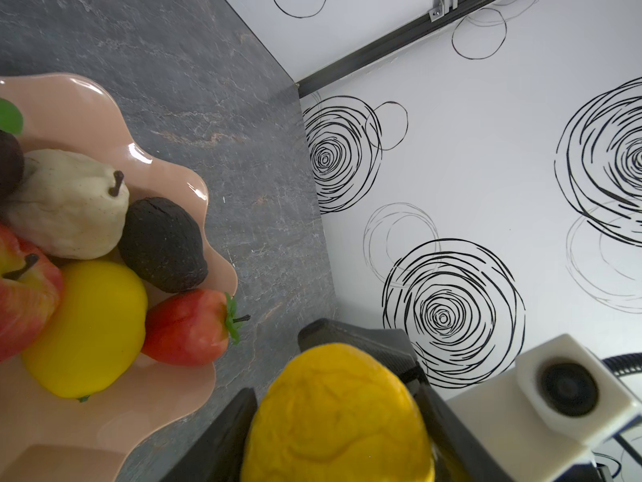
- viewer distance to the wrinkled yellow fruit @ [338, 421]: 6.8 cm.
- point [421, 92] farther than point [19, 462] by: 52.8 cm.
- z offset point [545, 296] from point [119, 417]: 34.7 cm.
